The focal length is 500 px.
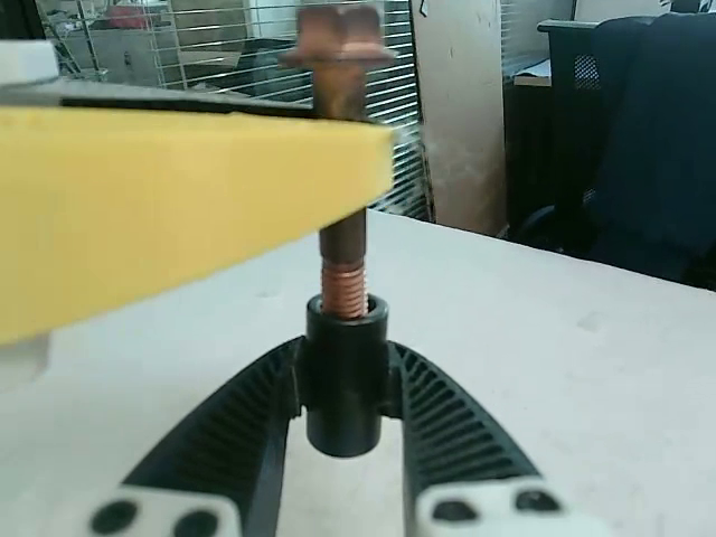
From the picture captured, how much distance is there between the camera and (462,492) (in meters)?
0.083

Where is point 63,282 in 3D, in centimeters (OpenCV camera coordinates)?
(-3.7, 0.2, 6.1)

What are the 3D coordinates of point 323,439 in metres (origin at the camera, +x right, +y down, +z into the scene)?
(-0.012, 0.045, 0.133)

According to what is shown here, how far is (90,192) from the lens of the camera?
0.202 feet

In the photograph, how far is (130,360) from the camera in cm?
39.1

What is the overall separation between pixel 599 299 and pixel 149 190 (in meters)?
0.421

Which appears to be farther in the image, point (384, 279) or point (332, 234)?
point (384, 279)

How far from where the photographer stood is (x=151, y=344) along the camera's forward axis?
410 mm

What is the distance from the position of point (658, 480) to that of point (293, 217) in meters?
0.270

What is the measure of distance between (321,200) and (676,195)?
1.982ft

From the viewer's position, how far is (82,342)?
0.417m

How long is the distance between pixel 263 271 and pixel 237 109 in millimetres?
414

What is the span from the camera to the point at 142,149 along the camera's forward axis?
0.217 feet

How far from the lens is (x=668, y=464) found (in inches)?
10.76

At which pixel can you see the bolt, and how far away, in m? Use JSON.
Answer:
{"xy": [344, 254], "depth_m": 0.120}

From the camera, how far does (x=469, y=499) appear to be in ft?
0.266

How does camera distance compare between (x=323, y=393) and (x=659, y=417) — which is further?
(x=659, y=417)

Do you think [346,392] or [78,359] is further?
[78,359]

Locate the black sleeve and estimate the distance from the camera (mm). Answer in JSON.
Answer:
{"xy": [344, 387], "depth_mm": 127}
